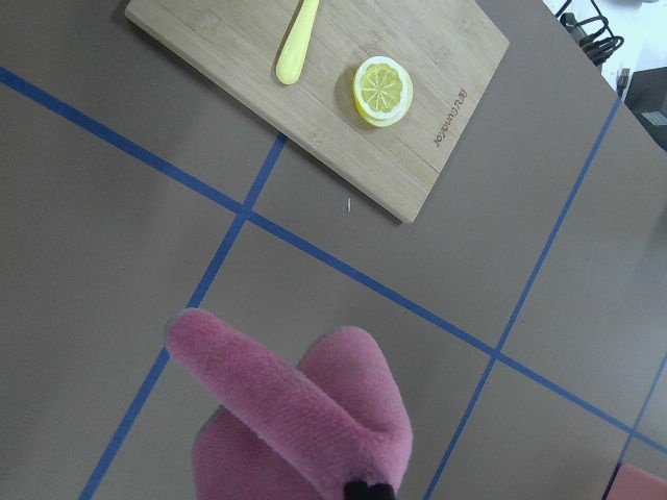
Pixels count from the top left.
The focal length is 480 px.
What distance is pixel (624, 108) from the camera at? 69.1cm
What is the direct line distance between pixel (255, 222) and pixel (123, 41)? 18.3cm
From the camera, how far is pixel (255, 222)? 45.8cm
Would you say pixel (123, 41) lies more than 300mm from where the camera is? yes
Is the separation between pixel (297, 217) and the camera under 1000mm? yes
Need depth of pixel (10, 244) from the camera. 36.9cm
